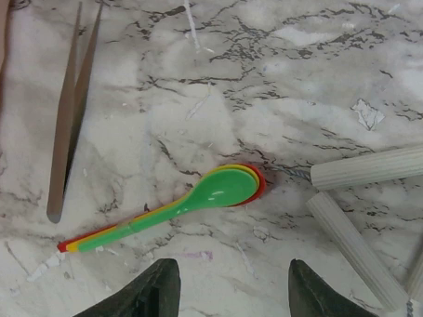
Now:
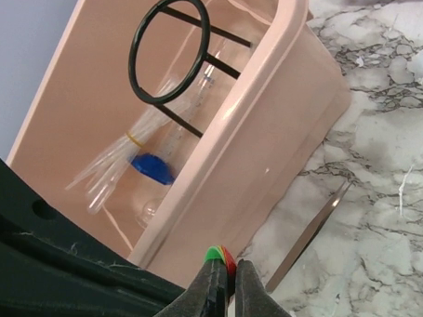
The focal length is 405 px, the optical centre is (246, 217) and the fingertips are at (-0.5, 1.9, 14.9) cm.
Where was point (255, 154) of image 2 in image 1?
out of view
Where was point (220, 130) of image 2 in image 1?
out of view
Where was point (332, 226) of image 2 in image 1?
[100, 95]
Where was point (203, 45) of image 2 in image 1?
out of view
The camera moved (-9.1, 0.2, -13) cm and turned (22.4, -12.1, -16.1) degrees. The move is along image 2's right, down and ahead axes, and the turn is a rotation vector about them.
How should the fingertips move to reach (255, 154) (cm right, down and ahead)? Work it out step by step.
Match in image 1: out of view, so can't triangulate
Depth ≈ 27.2 cm
Right of the camera = (x - centre x) * depth / focal length = (255 - 246) * 27.2 / 405 = 0.6 cm
Down from the camera = (y - centre y) * depth / focal length = (154 - 217) * 27.2 / 405 = -4.2 cm
Offset = (right, down, depth) - fingertips = (0.6, -4.2, 27.2) - (-0.5, 1.9, 14.9) = (1.1, -6.1, 12.3) cm
Between the fingers? no
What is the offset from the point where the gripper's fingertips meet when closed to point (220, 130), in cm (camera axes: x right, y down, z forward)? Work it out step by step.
Match in image 1: out of view, so can't triangulate
Depth ≈ 22.6 cm
Right of the camera = (x - centre x) * depth / focal length = (220 - 246) * 22.6 / 405 = -1.5 cm
Down from the camera = (y - centre y) * depth / focal length = (130 - 217) * 22.6 / 405 = -4.9 cm
Offset = (right, down, depth) - fingertips = (-1.5, -4.9, 22.6) - (-0.5, 1.9, 14.9) = (-1.0, -6.8, 7.7) cm
Between the fingers? no
